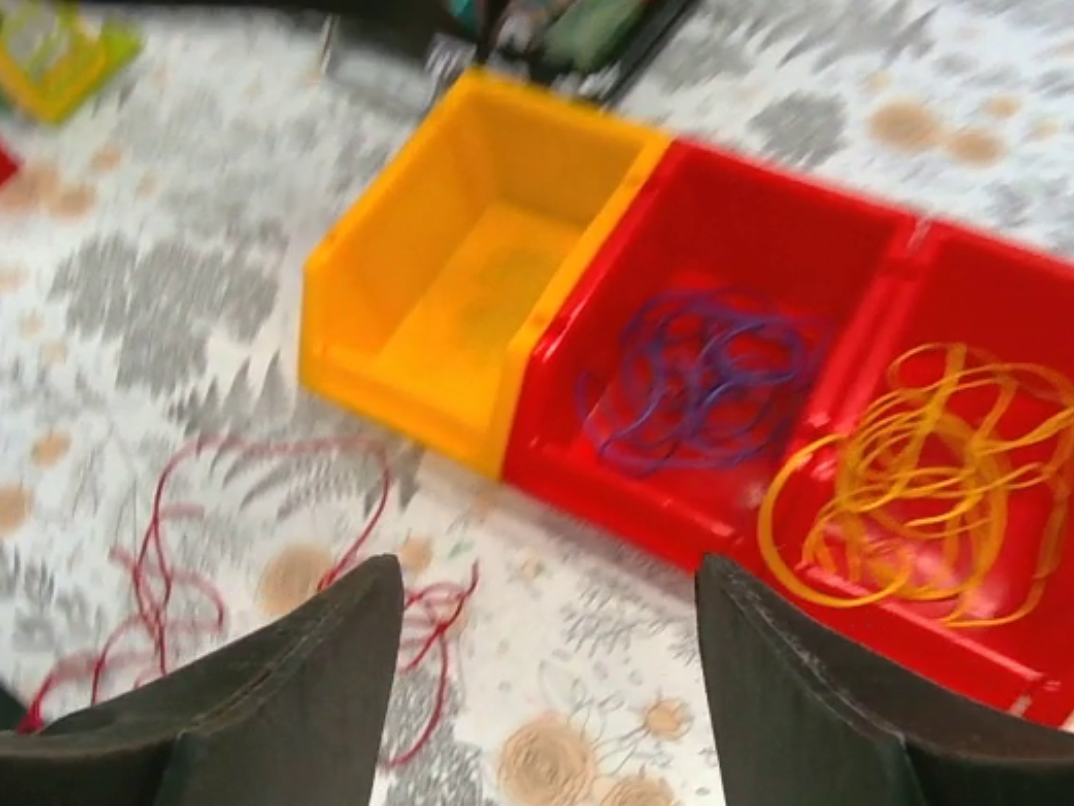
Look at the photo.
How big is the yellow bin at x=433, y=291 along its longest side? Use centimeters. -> About 18.2 cm
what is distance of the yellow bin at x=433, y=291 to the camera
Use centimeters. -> About 45.3 cm
